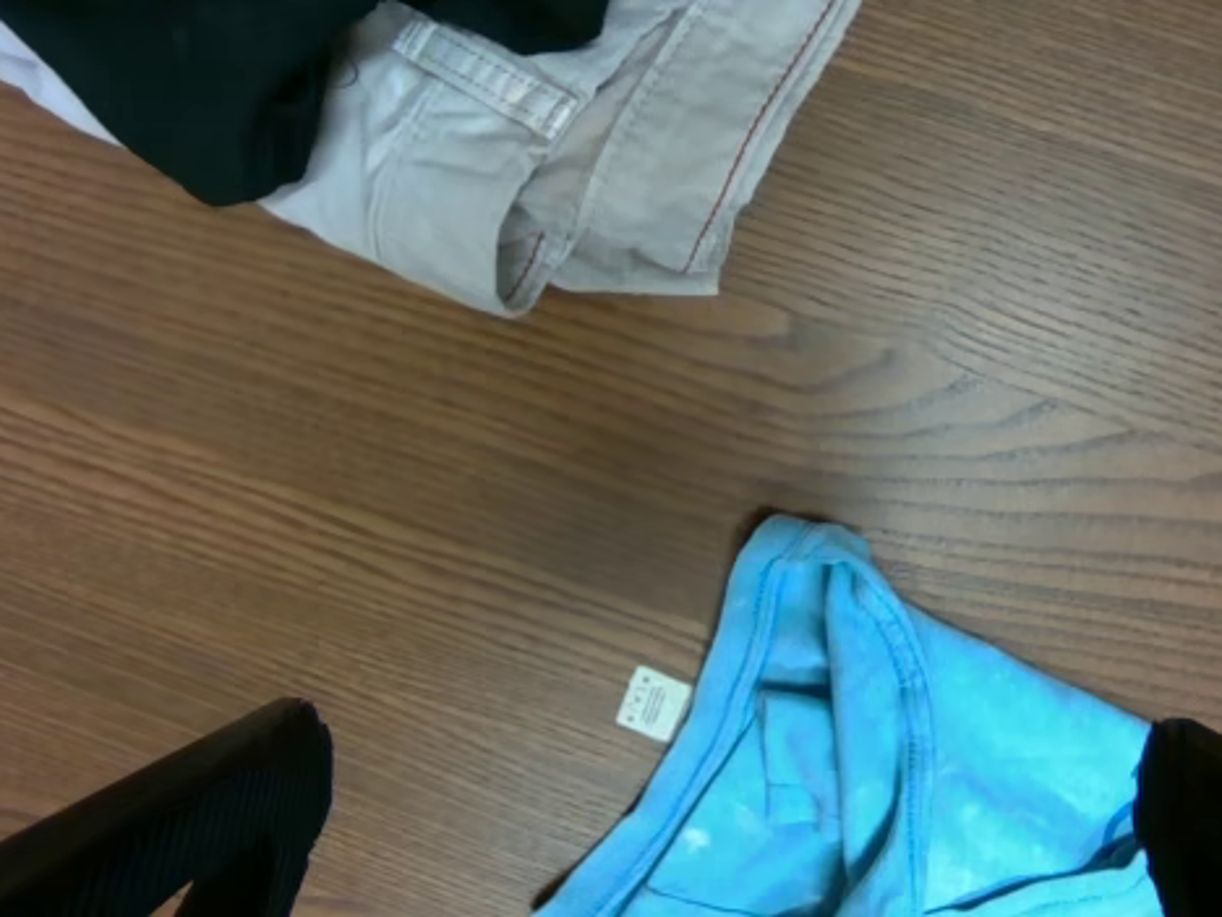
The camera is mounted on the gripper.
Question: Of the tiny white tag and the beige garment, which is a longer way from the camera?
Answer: the tiny white tag

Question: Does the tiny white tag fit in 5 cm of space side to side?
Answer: yes

